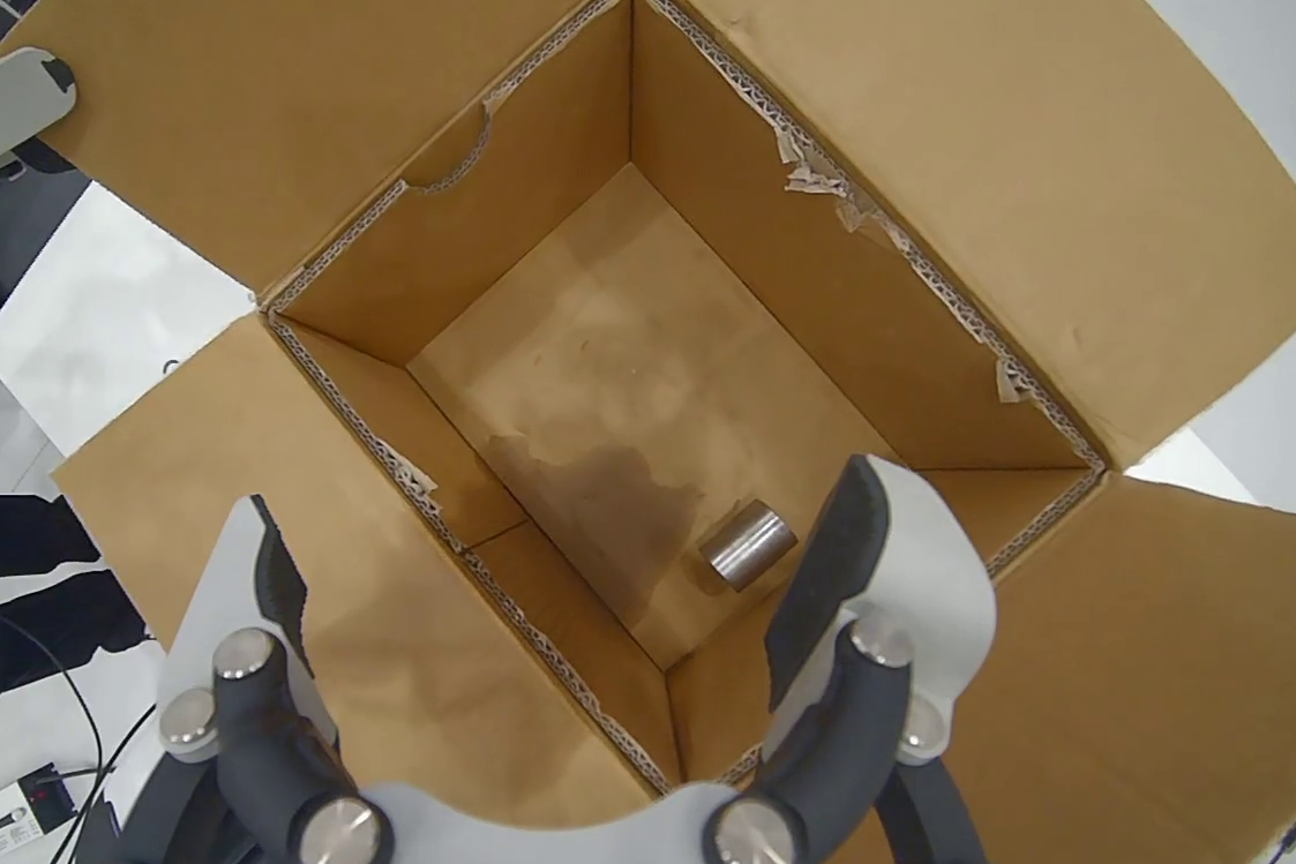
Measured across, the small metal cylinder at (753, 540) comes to 52 millimeters.
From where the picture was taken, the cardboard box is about 400 millimeters away.
